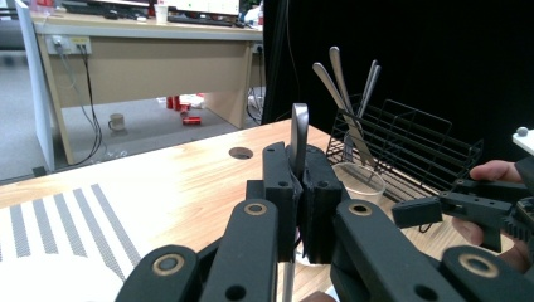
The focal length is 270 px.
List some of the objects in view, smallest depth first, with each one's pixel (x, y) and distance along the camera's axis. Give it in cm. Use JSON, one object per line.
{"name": "white plate", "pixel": [48, 277], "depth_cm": 26.5}
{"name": "striped placemat", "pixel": [82, 222], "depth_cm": 34.3}
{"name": "white paper cup", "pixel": [363, 183], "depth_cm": 39.2}
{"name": "wooden desk", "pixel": [187, 194], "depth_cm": 41.8}
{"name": "wooden desk", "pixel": [129, 59], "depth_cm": 145.1}
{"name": "beige mug", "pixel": [116, 121], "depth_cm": 190.2}
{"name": "red can", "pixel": [187, 120], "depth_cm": 215.2}
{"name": "red can", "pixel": [176, 105], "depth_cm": 238.2}

